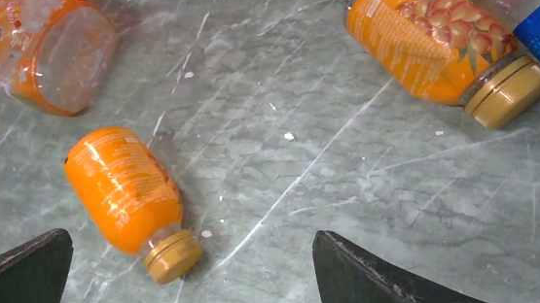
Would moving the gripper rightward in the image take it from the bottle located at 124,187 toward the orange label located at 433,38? Yes
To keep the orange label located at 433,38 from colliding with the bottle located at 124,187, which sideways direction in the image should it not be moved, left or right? Left
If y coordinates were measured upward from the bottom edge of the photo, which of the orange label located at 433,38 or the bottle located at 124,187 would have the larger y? The orange label
